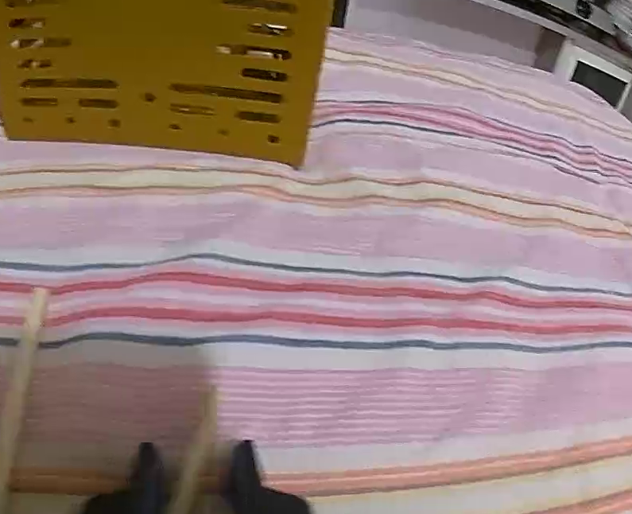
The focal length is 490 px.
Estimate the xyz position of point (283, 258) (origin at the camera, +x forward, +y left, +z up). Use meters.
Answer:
(0.172, 0.011, -0.001)

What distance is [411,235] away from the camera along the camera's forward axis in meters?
0.198

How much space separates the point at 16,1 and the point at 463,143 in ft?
0.785

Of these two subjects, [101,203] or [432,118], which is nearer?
[101,203]

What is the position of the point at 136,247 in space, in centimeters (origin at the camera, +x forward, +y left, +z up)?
(16.3, 6.2, 0.4)

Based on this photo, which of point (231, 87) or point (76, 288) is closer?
point (76, 288)

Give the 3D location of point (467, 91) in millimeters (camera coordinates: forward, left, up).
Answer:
(335, -116, 122)

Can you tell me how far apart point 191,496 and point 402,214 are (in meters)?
0.144

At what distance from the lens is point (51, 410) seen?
11.3cm

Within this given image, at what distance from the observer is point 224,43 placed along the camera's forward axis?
0.189m

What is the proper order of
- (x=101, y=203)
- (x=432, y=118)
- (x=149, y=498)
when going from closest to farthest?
(x=149, y=498) < (x=101, y=203) < (x=432, y=118)

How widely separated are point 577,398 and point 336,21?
985mm

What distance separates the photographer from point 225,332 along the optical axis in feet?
0.474

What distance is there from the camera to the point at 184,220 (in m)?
0.177

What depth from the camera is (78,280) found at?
147mm

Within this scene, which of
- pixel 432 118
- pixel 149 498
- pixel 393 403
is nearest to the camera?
pixel 149 498

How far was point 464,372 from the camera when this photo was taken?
6.10 inches

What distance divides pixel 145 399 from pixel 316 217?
100 millimetres

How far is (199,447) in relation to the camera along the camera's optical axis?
11.7 cm

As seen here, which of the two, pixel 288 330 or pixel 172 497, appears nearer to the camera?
pixel 172 497

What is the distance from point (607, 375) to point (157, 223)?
0.188 m

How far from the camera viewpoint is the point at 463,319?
0.563 feet

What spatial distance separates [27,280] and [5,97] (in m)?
0.114
